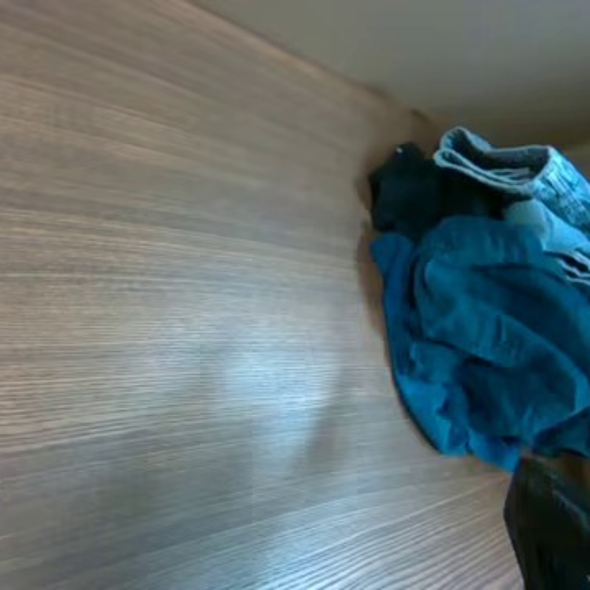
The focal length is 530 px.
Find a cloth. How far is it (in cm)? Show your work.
Position in the image: (512, 361)
Edge pixels: (423, 430), (562, 269)
Apparent span = √((562 - 423)² + (430 - 269)²) = 213 px
Physical span ≈ 23.1 cm
Distance = focal length × physical span / apparent span = 530 × 23.1 / 213 = 57.5 cm
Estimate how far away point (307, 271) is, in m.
0.517
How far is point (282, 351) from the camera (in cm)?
47.1
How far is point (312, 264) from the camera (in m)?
0.525
